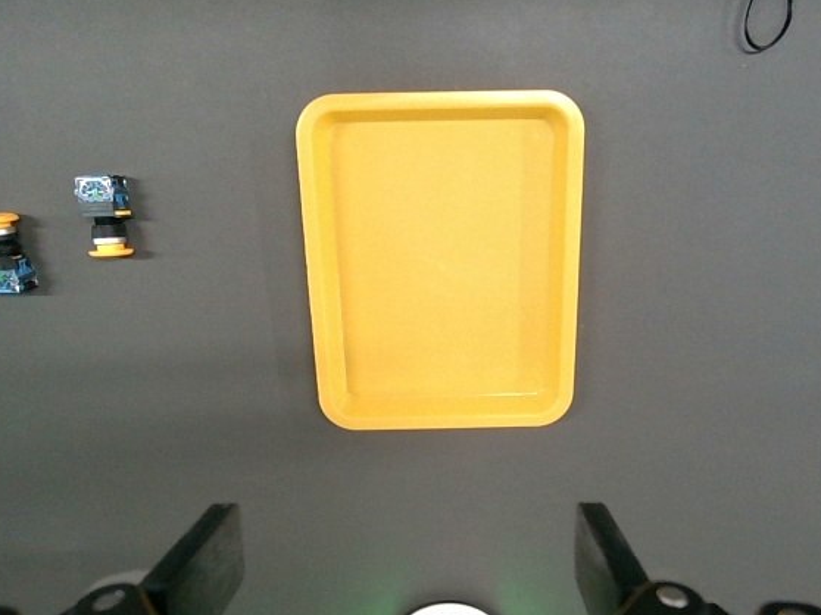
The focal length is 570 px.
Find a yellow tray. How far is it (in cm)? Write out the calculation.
Location: (442, 196)
Edge pixels: (439, 94), (445, 428)
Size in pixels = sqrt((445 - 439)^2 + (428 - 94)^2) = 334 px
True size: about 33.3 cm
Distance = focal length * true size / size in pixels = 570 * 33.3 / 334 = 56.8 cm
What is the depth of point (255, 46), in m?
0.528
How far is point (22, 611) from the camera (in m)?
0.708
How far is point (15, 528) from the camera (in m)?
0.675
